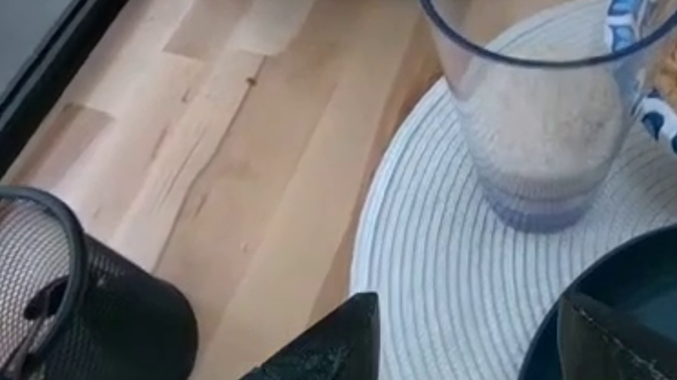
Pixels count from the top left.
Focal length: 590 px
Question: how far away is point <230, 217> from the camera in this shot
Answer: around 341 millimeters

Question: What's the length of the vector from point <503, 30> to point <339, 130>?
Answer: around 128 millimeters

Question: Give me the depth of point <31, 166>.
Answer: around 398 millimeters

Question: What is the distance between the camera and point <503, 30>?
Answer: around 246 millimeters

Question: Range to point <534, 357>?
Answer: around 229 millimeters

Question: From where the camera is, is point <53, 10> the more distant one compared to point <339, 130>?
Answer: yes

